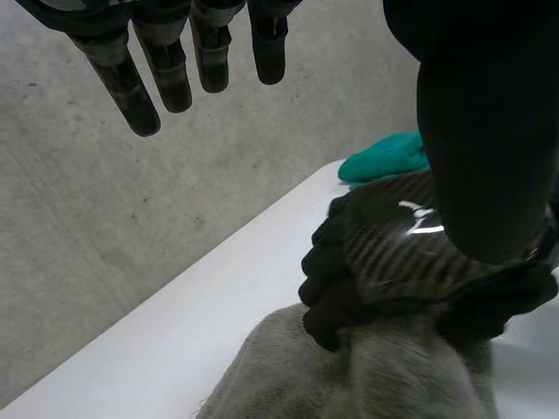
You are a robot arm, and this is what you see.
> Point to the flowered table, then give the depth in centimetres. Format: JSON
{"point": null, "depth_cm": null}
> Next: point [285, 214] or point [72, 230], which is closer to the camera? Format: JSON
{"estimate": "point [72, 230]"}
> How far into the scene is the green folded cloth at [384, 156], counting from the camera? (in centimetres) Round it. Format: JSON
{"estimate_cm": 61}
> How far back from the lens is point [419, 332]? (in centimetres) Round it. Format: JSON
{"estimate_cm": 17}
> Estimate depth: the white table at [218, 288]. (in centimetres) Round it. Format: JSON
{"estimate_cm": 56}
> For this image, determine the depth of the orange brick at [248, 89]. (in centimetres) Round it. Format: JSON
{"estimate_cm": null}
